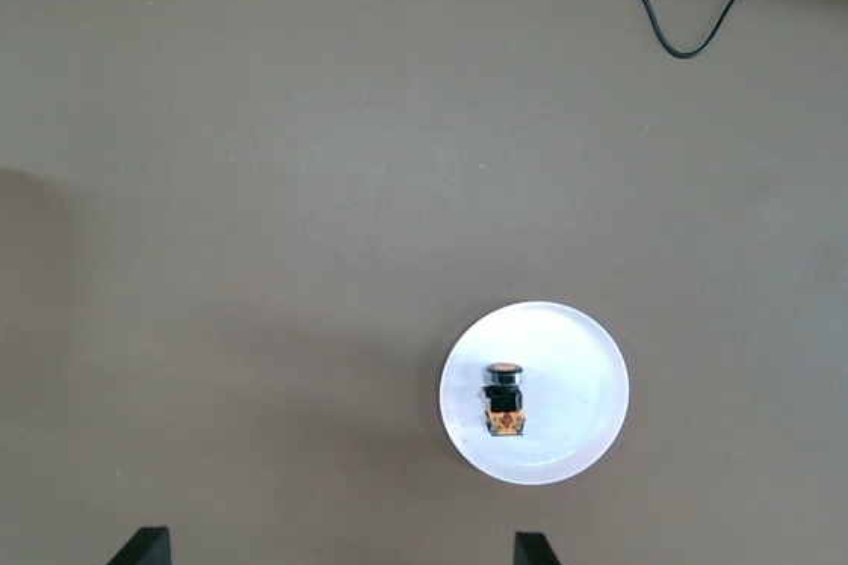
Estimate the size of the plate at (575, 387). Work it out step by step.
Real size ≈ 18.5 cm
Edge pixels: (440, 393), (628, 393)
Size in pixels = 628 − 440 = 188 px
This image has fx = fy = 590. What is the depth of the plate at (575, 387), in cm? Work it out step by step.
Distance from the camera = focal length × real size ÷ size in pixels = 590 × 18.5 ÷ 188 = 58.1 cm
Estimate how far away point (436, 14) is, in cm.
54.7
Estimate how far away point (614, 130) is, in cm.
55.6
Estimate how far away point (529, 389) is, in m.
0.587
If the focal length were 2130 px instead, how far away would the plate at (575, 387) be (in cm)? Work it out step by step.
Distance from the camera = focal length × real size ÷ size in pixels = 2130 × 18.5 ÷ 188 = 209.6 cm
